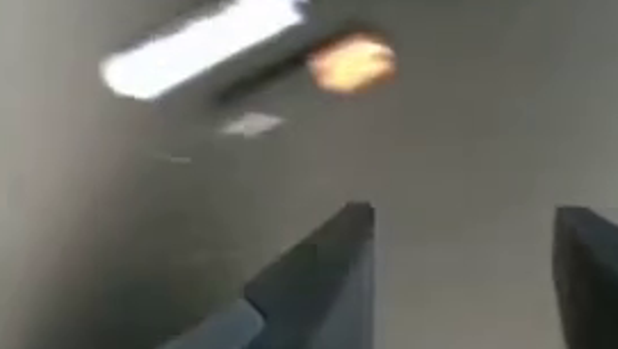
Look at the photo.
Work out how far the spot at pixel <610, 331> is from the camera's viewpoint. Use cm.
8.0 cm

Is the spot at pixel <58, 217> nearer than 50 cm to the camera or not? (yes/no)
yes

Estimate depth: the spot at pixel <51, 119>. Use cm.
18.7 cm

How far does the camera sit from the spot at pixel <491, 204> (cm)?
20.8 cm

